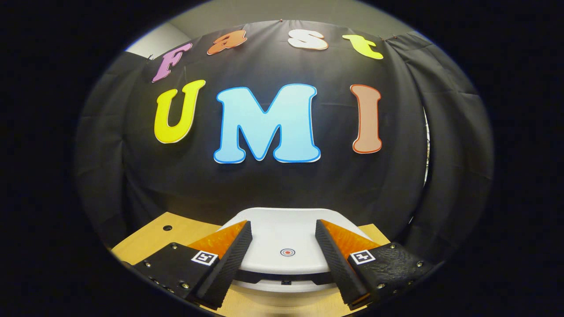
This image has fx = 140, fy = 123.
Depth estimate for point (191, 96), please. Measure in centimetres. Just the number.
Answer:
42.6
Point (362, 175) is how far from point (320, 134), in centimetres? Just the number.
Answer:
25.2
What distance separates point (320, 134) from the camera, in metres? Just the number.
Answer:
0.449
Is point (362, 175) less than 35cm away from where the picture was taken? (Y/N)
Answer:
N
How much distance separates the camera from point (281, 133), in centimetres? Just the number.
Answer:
43.4
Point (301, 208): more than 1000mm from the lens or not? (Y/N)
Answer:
N
